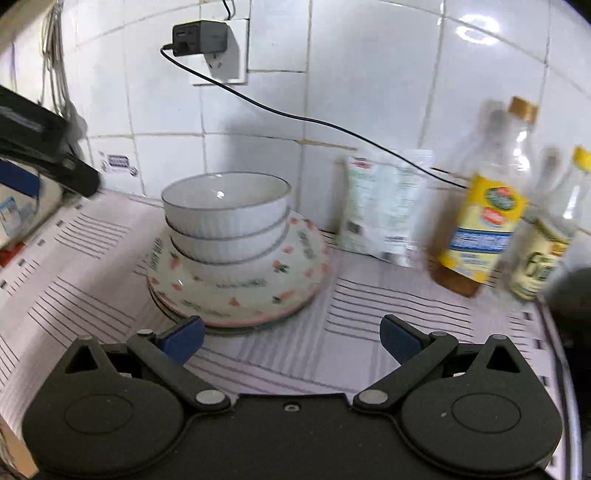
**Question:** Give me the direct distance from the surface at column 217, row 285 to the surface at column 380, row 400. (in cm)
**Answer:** 21.6 cm

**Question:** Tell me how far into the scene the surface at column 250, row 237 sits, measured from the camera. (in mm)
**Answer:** 213 mm

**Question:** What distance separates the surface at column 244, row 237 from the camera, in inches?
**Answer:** 8.3 in

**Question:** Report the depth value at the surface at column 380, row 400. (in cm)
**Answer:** 5.5 cm

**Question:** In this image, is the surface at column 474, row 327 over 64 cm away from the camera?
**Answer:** no

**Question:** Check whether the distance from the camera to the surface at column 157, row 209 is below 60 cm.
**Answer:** yes

